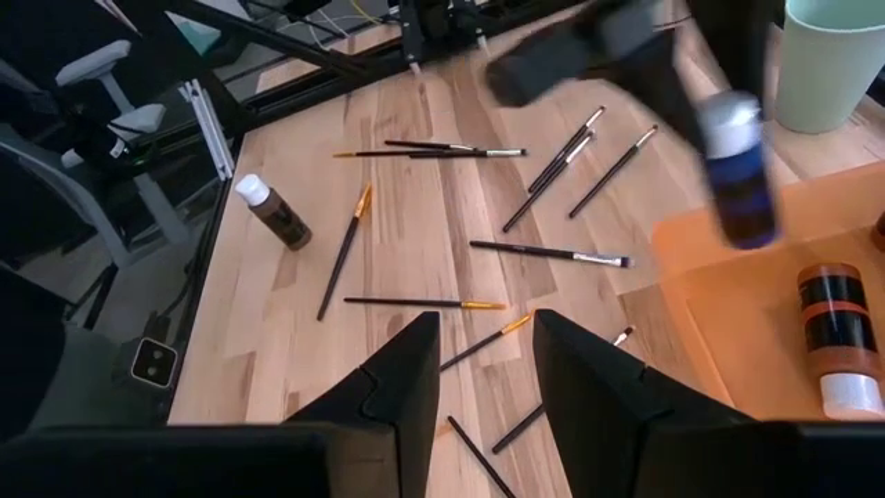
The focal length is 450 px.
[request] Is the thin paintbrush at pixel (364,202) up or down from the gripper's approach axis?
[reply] Down.
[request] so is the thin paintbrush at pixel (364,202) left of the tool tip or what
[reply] Yes.
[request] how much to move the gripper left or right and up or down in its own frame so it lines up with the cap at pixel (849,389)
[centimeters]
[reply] Right 21.9 centimeters and down 11.1 centimeters.
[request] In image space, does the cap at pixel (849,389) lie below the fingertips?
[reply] Yes.
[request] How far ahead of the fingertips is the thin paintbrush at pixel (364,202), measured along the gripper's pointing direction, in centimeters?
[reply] Approx. 42.1 centimeters.
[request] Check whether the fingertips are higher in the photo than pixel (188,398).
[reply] Yes.
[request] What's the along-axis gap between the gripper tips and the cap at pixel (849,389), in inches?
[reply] Approx. 4.6 inches.
